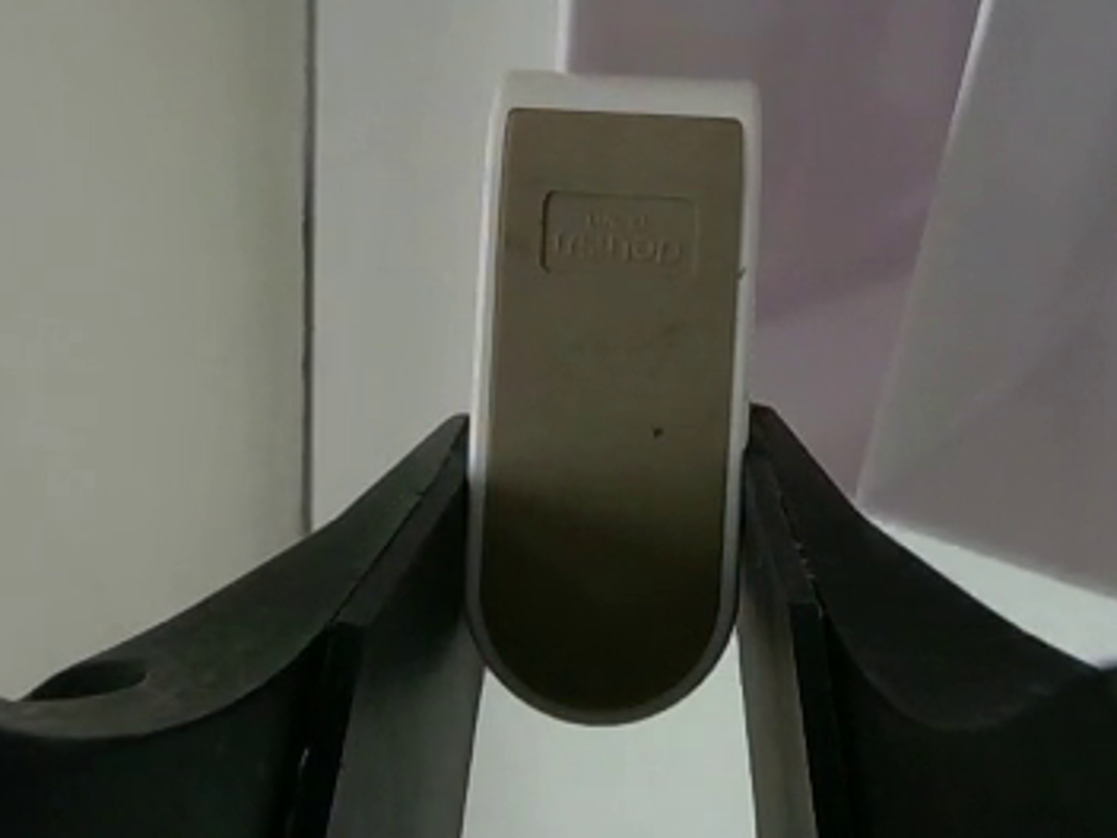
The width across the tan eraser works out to 3 centimeters.
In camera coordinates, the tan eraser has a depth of 12 centimeters.
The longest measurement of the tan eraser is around 6 centimeters.
